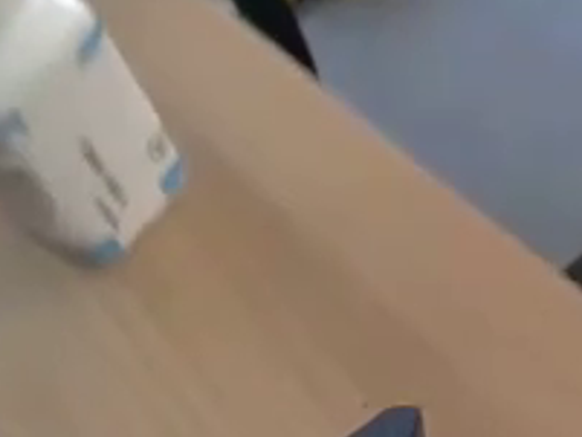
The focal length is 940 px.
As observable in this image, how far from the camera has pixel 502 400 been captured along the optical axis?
0.20m

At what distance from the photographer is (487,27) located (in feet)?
5.26

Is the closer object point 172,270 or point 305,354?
point 305,354

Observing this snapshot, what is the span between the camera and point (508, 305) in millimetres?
211

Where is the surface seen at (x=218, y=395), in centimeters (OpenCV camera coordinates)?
(-1.5, 4.0, 21.9)

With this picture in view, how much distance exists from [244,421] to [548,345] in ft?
0.23

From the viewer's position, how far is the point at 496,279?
0.708 feet

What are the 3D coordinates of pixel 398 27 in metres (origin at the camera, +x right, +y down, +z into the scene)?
(0.190, -0.333, 1.659)

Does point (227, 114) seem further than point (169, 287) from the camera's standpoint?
Yes

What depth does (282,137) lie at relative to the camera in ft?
0.84

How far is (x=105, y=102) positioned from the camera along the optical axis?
8.85 inches

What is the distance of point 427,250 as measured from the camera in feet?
0.74

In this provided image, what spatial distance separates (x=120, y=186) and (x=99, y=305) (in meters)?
0.03

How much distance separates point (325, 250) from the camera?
0.765 feet

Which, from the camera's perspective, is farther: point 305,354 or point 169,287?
point 169,287

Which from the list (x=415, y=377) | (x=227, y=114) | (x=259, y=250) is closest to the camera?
(x=415, y=377)

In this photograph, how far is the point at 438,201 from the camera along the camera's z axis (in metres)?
0.23

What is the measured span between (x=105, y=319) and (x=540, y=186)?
1232 mm

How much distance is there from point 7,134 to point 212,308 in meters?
0.06

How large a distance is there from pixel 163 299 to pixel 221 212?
0.03 metres

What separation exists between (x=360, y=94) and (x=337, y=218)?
1377mm

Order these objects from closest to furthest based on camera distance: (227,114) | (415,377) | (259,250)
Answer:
(415,377), (259,250), (227,114)

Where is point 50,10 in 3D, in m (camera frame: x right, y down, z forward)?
(-0.046, -0.042, 0.210)
